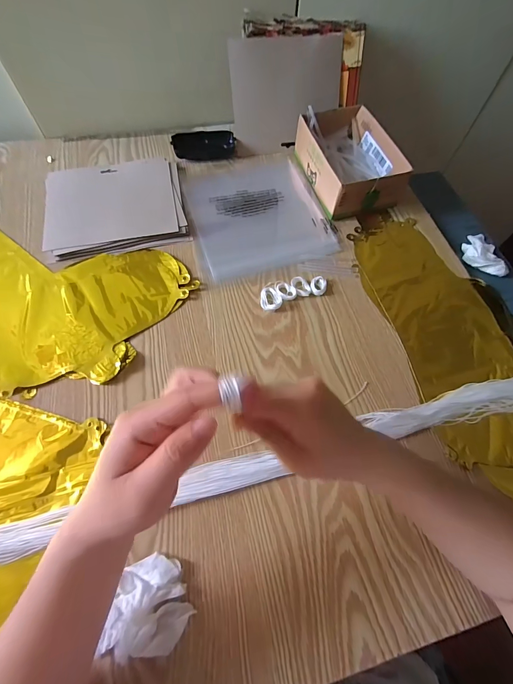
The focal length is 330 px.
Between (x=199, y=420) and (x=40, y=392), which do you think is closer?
(x=199, y=420)

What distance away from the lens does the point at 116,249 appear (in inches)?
19.27

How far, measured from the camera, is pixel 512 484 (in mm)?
366

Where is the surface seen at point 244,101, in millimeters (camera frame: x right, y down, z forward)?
(-20, -420, 542)

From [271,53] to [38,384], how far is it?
60.7 centimetres

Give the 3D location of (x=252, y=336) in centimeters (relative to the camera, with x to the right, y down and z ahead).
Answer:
(-0.5, -0.8, 43.3)

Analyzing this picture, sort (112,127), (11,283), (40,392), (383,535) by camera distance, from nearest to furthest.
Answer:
(383,535) → (40,392) → (11,283) → (112,127)

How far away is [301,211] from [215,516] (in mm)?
452

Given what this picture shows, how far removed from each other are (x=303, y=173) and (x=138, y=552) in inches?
23.46

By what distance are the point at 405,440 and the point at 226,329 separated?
25.8 cm

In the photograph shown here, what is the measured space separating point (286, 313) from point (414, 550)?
300mm

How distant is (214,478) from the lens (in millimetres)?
353

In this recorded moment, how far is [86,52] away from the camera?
1.715 ft

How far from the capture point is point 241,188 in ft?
1.81

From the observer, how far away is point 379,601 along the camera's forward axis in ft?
1.05

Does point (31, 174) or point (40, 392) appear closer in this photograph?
point (40, 392)

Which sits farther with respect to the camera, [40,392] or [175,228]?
[175,228]

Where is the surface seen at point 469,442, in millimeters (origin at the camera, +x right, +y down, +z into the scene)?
(248, 116, 379)

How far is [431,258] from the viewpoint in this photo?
0.49 m

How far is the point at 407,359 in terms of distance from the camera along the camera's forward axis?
0.42 m

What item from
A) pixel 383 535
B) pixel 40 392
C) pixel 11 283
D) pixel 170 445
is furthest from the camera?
pixel 11 283

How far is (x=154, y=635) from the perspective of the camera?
0.30 metres

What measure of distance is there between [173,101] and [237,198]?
29.7 cm
